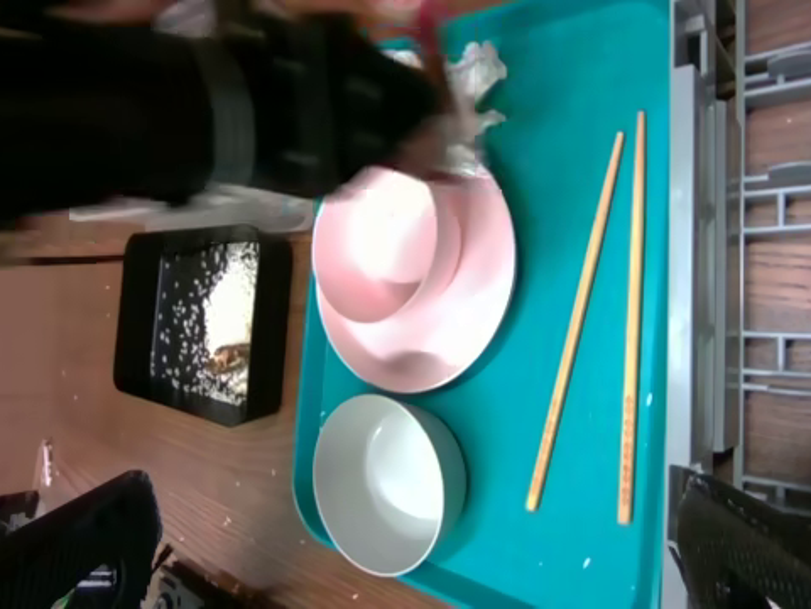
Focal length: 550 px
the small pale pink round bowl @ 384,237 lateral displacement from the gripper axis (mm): left by 27
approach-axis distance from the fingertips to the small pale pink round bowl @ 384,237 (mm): 339
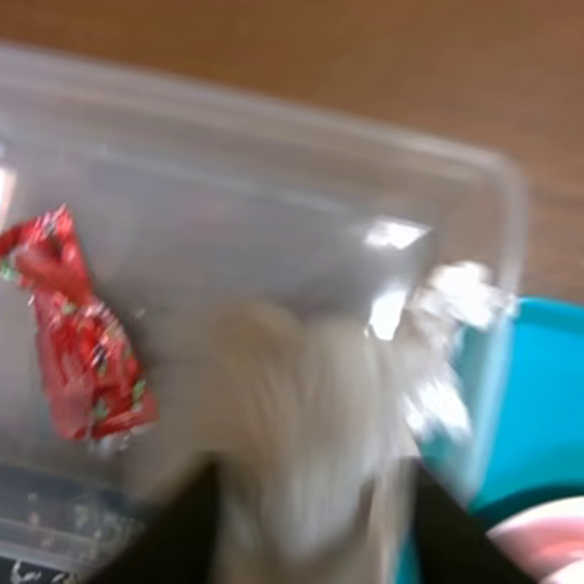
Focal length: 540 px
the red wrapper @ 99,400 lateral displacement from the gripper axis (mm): left by 108
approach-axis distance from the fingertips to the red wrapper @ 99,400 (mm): 142
